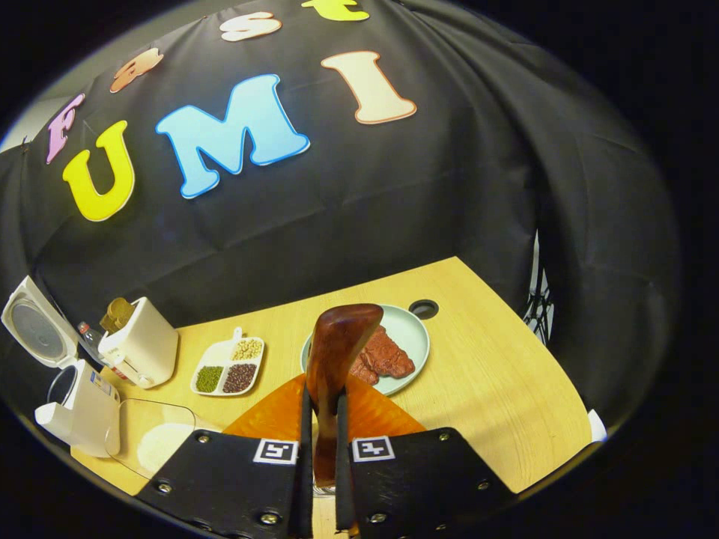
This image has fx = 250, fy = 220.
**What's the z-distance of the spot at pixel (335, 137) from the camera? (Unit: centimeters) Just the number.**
45.5

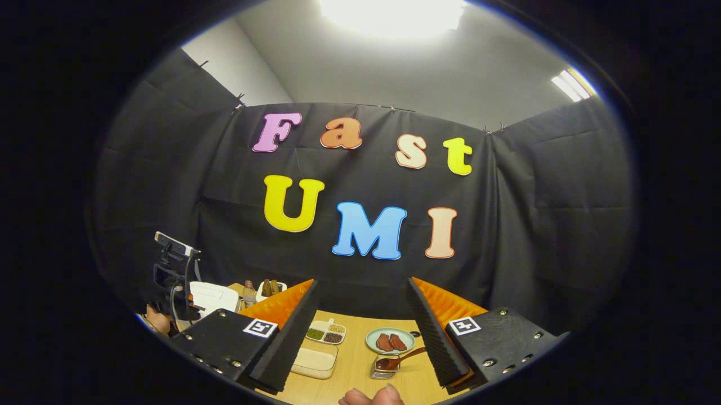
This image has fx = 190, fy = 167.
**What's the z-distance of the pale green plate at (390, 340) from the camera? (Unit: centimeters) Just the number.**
51.9

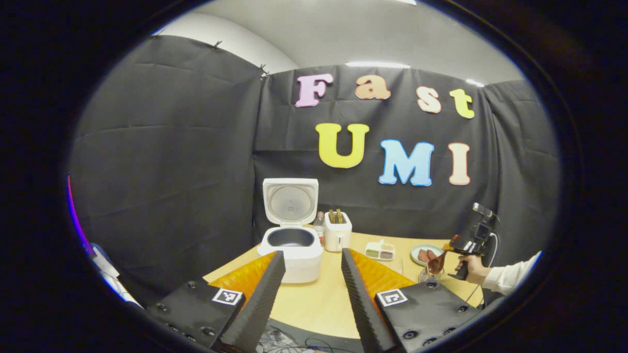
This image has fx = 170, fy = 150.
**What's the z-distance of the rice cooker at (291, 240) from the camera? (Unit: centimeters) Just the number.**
74.8

